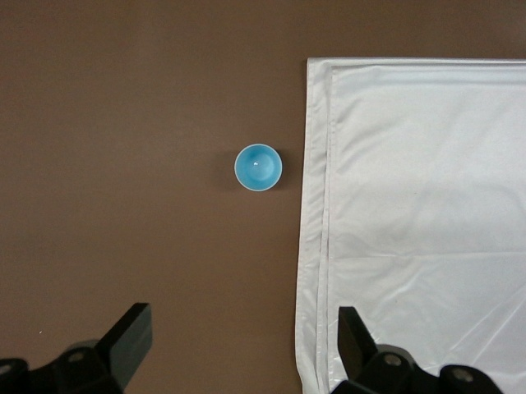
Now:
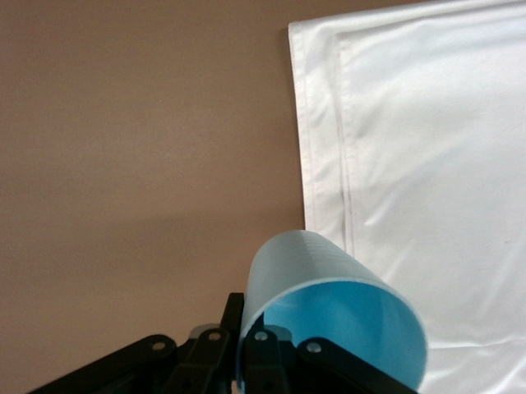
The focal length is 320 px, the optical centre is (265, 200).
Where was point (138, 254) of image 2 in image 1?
[204, 173]
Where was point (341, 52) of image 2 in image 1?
[333, 76]
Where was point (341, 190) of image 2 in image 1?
[325, 150]
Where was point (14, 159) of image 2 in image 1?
[144, 109]
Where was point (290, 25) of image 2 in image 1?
[308, 58]
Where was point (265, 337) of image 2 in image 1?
on the gripper
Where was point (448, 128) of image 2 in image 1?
[386, 123]
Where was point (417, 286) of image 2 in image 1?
[363, 213]
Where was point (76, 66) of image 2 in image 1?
[190, 63]
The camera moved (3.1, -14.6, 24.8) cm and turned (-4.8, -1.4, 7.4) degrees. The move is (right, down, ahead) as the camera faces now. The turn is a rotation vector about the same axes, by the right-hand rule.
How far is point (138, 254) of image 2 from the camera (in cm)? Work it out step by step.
Match in image 1: (204, 173)
Lens distortion: small
Without the rotation = (204, 173) rotated by (4.8, 1.4, -7.4) degrees = (207, 154)
Parallax in y = 154 - 254 = -100 px
Pixels from centre = 154 - 200 = -46 px
Depth = (focal length * move down - pixels from centre * move ahead) / parallax = (320 * (-14.6) - (-46) * 24.8) / (-100) = (-4672 - (-1140.8)) / (-100) = -3531.2 / (-100) = 35.3 cm
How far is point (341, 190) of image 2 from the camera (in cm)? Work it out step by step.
Match in image 1: (325, 150)
Lens distortion: small
Without the rotation = (325, 150) rotated by (4.8, 1.4, -7.4) degrees = (325, 114)
Parallax in y = 114 - 190 = -76 px
Pixels from centre = 114 - 200 = -86 px
Depth = (focal length * move down - pixels from centre * move ahead) / parallax = (320 * (-14.6) - (-86) * 24.8) / (-76) = (-4672 - (-2132.8)) / (-76) = -2539.2 / (-76) = 33.4 cm
